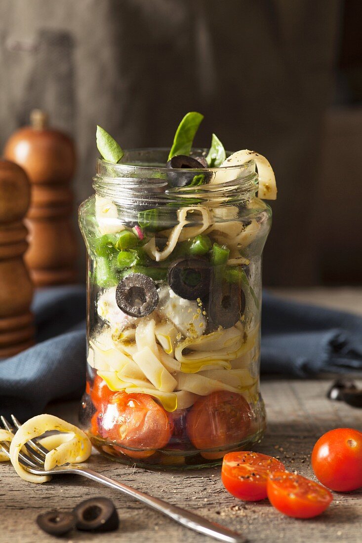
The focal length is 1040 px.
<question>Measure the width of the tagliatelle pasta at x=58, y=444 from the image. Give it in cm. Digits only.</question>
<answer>3.5</answer>
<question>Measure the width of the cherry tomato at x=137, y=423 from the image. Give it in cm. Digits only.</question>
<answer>3.1</answer>
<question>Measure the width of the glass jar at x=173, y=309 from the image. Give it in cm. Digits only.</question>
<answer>7.6</answer>
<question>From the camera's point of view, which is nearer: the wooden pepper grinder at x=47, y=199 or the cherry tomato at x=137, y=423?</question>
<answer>cherry tomato</answer>
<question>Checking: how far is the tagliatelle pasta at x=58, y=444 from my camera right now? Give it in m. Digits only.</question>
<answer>0.482</answer>
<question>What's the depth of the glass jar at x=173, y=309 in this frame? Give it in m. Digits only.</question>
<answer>0.448</answer>
